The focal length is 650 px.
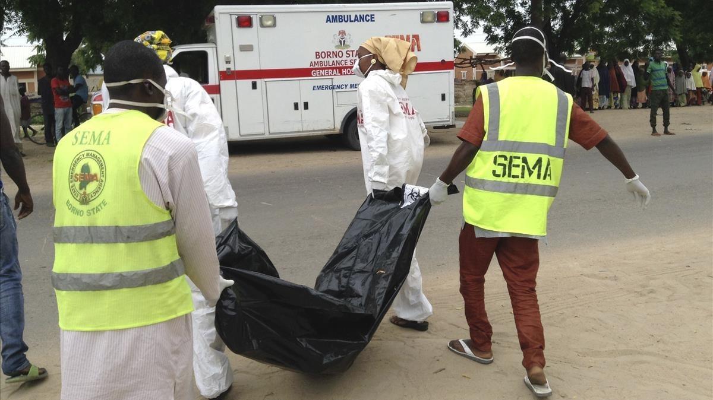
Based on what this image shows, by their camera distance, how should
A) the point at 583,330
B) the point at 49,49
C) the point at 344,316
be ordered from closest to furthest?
1. the point at 344,316
2. the point at 583,330
3. the point at 49,49

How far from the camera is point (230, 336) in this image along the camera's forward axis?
9.94ft

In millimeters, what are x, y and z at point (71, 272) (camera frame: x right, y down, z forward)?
(-936, 239, 2146)

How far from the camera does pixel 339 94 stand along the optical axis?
13.0m

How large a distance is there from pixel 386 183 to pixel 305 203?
13.4ft

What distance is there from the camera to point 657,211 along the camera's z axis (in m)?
7.51

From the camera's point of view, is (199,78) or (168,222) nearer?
(168,222)

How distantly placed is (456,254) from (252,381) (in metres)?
2.85

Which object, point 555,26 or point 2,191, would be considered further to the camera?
point 555,26

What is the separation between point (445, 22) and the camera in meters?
13.4

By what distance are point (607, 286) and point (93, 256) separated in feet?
13.4

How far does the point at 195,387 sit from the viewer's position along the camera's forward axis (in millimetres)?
3656

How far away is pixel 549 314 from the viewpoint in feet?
14.9

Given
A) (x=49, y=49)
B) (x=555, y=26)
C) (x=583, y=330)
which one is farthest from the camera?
(x=555, y=26)

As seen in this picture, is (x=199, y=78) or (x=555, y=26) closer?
(x=199, y=78)

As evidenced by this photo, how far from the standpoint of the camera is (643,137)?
14156 millimetres

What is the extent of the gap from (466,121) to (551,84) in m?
0.49

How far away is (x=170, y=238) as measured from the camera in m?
2.21

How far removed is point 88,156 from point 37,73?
64.2 metres

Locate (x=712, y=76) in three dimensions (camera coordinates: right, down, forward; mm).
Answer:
(13854, -4826, 25500)

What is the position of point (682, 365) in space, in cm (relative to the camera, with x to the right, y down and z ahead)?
(189, 96, 379)

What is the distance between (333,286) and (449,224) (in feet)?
12.0

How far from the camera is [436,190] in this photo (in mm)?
3646
